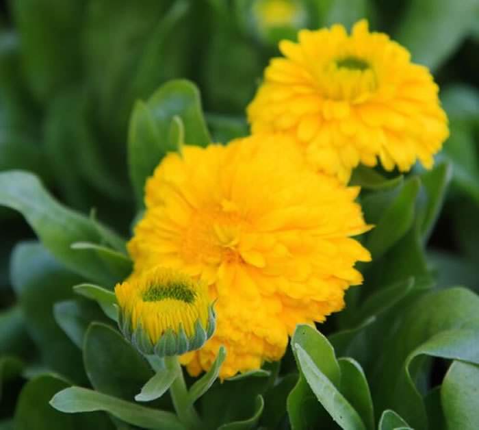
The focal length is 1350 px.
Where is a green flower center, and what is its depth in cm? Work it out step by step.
Position in the image: (170, 293)
Edges: (143, 293), (196, 293)
Span in the image = 196 - 143 = 53 px
Actual span ≈ 1.2 cm
Depth = focal length · actual span / span in the image = 1350 · 1.2 / 53 = 30.6 cm
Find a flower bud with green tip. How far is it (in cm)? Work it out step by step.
Position in the image: (165, 312)
Edges: (115, 293), (214, 329)
Span in the image = √((214 - 115)² + (329 - 293)²) = 105 px
Actual span ≈ 2.4 cm
Depth = focal length · actual span / span in the image = 1350 · 2.4 / 105 = 30.9 cm
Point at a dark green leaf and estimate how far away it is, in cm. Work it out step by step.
Position in the image: (113, 363)
Edges: (88, 327), (137, 393)
Span in the image = √((137 - 88)² + (393 - 327)²) = 82 px
Actual span ≈ 2.3 cm
Depth = focal length · actual span / span in the image = 1350 · 2.3 / 82 = 37.9 cm
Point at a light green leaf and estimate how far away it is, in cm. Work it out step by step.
Position in the image: (159, 129)
Edges: (131, 178), (192, 83)
Span in the image = √((192 - 131)² + (178 - 83)²) = 113 px
Actual span ≈ 3.4 cm
Depth = focal length · actual span / span in the image = 1350 · 3.4 / 113 = 40.6 cm
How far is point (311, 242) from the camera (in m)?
0.343
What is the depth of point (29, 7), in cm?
53.2
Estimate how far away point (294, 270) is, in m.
0.339
